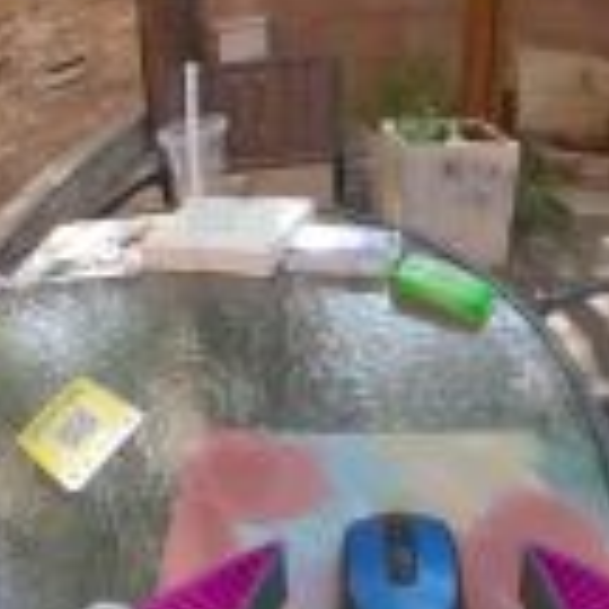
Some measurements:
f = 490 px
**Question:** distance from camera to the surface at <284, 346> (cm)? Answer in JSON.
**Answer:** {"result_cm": 38.0}

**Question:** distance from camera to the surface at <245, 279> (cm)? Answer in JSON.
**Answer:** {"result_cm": 46.7}

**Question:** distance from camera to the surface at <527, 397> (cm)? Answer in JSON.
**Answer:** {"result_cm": 30.9}

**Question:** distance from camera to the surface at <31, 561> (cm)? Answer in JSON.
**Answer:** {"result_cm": 24.1}

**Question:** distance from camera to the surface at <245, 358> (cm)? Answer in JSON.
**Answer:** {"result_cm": 37.5}

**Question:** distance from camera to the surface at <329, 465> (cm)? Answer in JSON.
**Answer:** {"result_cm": 28.3}

